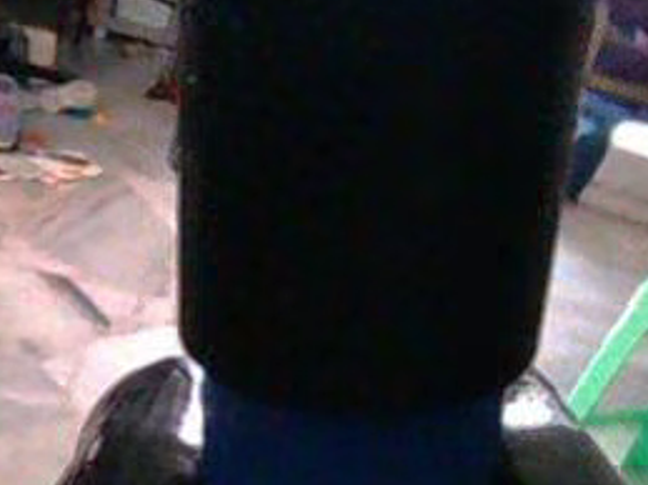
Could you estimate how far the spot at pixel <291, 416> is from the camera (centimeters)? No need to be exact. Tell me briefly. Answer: The camera sees the spot at pixel <291, 416> at a depth of 6 centimeters.
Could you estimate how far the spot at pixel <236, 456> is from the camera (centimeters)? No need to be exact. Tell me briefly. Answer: The camera sees the spot at pixel <236, 456> at a depth of 6 centimeters.
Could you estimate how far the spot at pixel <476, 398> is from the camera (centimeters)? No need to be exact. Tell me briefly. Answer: The camera sees the spot at pixel <476, 398> at a depth of 6 centimeters.
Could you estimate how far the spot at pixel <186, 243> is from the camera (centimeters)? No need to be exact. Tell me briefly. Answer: The camera sees the spot at pixel <186, 243> at a depth of 6 centimeters.
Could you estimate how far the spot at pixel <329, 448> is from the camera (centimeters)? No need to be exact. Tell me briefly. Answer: The camera sees the spot at pixel <329, 448> at a depth of 6 centimeters.
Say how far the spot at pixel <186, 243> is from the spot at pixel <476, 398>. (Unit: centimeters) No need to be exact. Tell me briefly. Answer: The distance from the spot at pixel <186, 243> to the spot at pixel <476, 398> is 2 centimeters.
